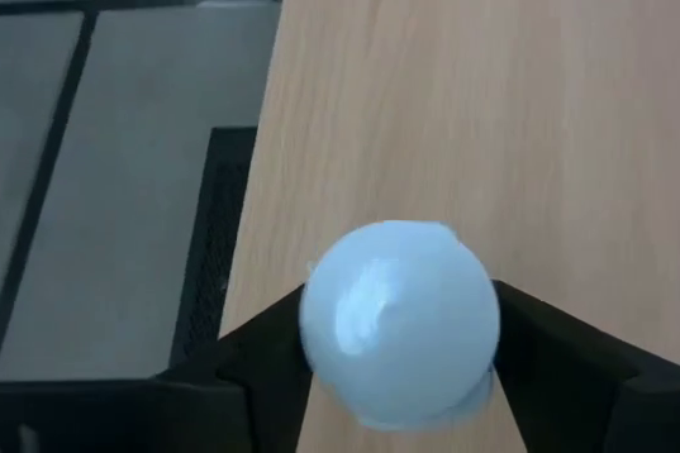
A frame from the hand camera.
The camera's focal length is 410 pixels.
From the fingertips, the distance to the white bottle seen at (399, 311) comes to 1.3 inches.
